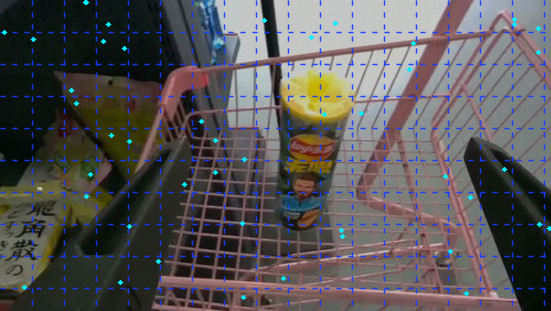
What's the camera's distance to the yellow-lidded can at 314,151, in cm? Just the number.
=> 34.9
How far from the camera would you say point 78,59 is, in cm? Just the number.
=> 55.4
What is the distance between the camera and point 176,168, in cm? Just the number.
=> 11.5
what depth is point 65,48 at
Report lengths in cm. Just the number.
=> 54.1
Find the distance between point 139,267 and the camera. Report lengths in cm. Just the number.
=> 8.7
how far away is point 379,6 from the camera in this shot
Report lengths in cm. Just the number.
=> 224.4
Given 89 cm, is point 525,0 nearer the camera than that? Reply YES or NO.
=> NO
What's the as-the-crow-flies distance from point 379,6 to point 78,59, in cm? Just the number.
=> 210.9
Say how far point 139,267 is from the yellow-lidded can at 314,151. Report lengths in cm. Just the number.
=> 27.3
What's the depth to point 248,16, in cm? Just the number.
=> 205.7
